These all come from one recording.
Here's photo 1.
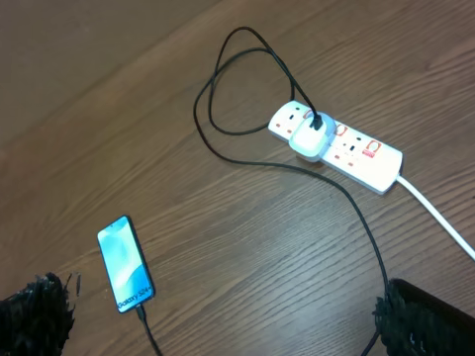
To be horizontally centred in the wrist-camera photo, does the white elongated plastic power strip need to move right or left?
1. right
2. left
2. left
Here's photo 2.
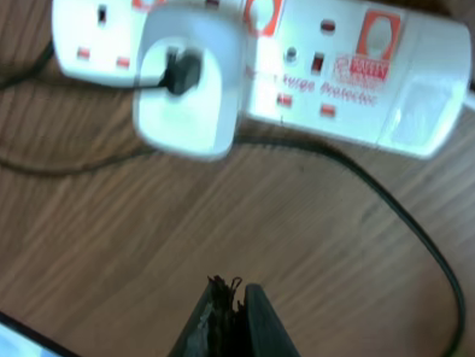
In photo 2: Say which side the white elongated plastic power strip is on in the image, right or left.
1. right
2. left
1. right
